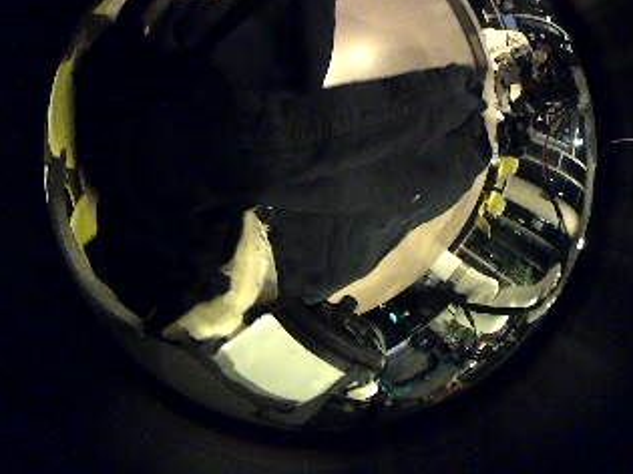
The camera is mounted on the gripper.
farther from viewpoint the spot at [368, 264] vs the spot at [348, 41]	The spot at [368, 264]
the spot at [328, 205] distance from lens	8.5 cm
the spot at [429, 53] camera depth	4.9 cm
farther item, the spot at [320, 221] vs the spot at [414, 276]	The spot at [414, 276]
